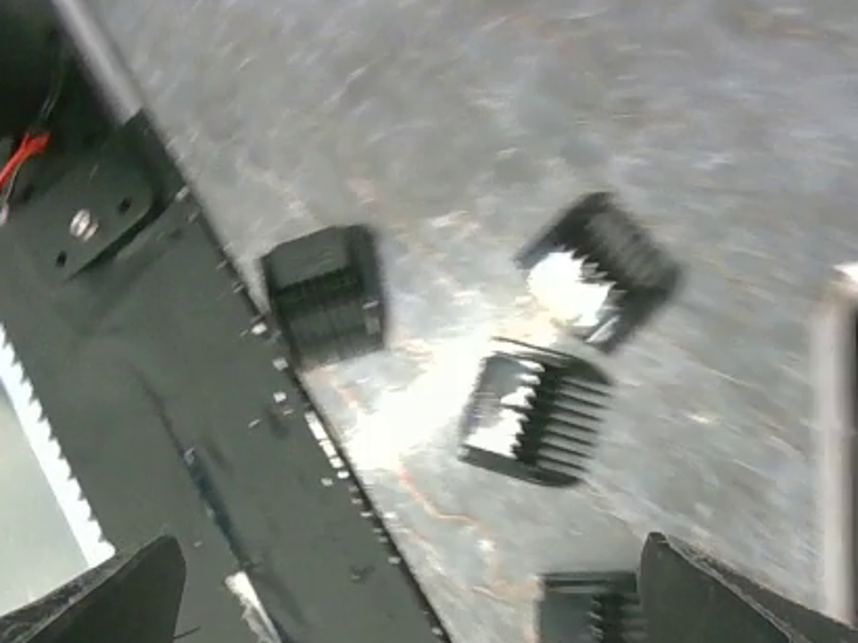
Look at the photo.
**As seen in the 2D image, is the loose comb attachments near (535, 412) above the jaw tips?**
yes

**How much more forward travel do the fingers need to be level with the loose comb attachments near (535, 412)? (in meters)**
0.127 m

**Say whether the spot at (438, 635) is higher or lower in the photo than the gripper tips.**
lower

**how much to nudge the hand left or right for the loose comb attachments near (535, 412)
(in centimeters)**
right: 4.6 cm

